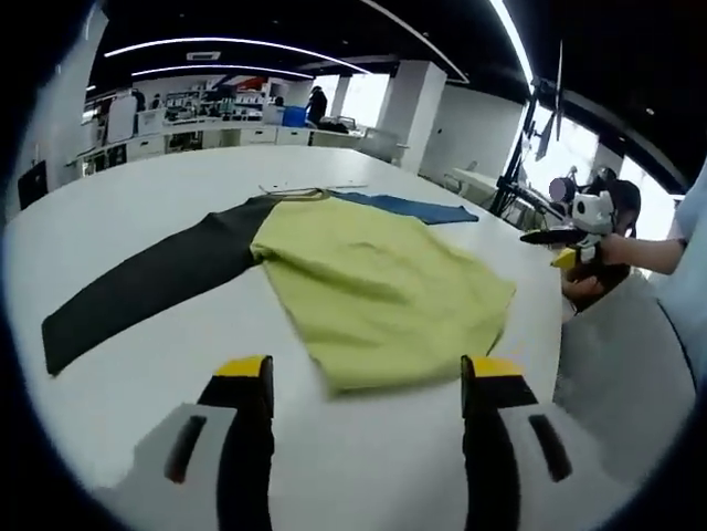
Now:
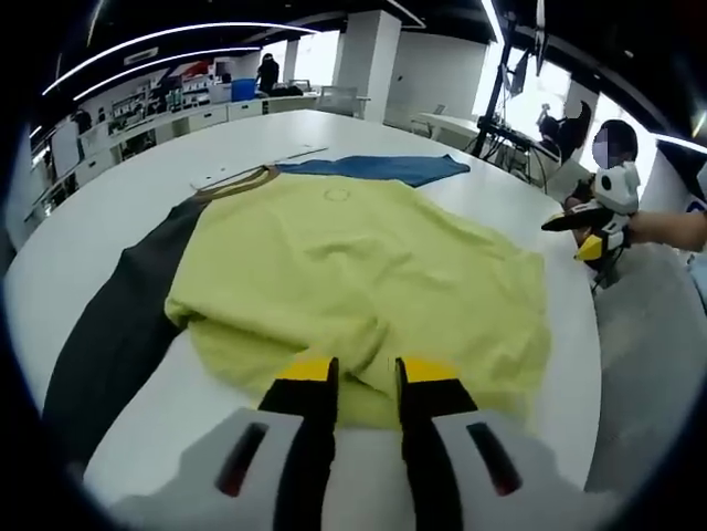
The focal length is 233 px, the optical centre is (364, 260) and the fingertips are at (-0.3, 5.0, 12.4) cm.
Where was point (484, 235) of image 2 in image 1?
[470, 259]
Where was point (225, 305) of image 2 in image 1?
[298, 253]
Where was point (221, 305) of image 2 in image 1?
[295, 253]
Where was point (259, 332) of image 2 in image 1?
[314, 273]
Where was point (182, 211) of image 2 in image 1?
[258, 202]
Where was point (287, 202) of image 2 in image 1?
[336, 215]
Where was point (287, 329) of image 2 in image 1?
[342, 272]
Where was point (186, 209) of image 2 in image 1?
[261, 201]
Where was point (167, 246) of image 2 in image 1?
[247, 218]
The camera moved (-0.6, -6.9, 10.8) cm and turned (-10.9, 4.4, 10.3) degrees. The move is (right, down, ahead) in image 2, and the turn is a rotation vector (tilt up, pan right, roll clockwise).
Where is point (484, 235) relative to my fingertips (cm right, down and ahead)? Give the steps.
Match in image 1: (470, 259)
Lens distortion: small
With the camera's turn undone = (470, 259) rotated by (10.9, -4.4, -10.3) degrees = (446, 198)
Parallax in x = 446 - 484 = -38 px
Pixels from centre = 446 - 364 = 82 px
Depth = (focal length * move right - pixels from centre * move ahead) / parallax = (233 * (-0.6) - 82 * 10.8) / (-38) = (-139.8 - 885.6) / (-38) = -1025.4 / (-38) = 27.0 cm
Right of the camera ~ 15.4 cm
Down from the camera ~ -3.3 cm
From the fingertips = (right, down, depth) - fingertips = (15.4, -3.3, 27.0) - (-0.3, 5.0, 12.4) = (15.7, -8.3, 14.6) cm
Between the fingers? no
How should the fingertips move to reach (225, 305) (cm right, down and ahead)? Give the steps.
Match in image 1: (298, 253)
Lens distortion: too large to triangulate
Estimated depth ~ 14.2 cm
Right of the camera ~ -9.8 cm
Down from the camera ~ 3.2 cm
From the fingertips = (right, down, depth) - fingertips = (-9.8, 3.2, 14.2) - (-0.3, 5.0, 12.4) = (-9.5, -1.8, 1.8) cm
Between the fingers? no
